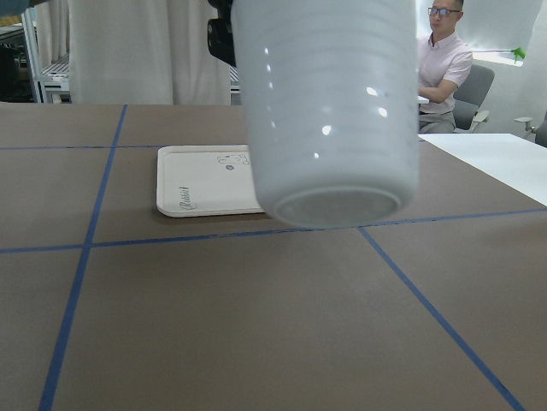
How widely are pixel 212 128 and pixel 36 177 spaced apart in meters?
0.454

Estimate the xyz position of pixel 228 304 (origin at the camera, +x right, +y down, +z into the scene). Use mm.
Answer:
(-52, 113, 446)

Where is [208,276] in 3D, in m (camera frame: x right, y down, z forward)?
(-0.082, 0.089, 0.488)

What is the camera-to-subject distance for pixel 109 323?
0.407 meters

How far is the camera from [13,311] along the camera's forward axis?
0.413m

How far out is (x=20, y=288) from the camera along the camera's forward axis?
1.463 ft

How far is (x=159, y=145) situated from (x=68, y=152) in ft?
0.613

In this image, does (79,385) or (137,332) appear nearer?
(79,385)

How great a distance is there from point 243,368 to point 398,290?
0.733 feet

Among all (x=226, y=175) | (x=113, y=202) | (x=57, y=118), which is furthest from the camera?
(x=57, y=118)

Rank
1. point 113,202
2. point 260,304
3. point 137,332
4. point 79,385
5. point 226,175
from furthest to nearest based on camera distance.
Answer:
point 226,175
point 113,202
point 260,304
point 137,332
point 79,385

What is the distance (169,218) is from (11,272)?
0.703 ft

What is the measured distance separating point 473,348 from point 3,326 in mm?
479

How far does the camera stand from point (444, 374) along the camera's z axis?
0.377 meters

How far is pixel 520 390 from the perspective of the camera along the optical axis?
366 mm

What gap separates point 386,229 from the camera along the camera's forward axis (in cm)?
62.4

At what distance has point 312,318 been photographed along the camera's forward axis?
435mm

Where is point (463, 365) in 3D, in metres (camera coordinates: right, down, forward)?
(0.186, 0.158, 0.389)

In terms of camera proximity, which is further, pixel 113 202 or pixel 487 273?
pixel 113 202

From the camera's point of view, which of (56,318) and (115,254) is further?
(115,254)

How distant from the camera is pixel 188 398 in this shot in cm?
33.7

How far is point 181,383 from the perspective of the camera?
0.349 metres

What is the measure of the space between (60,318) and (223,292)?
6.77 inches
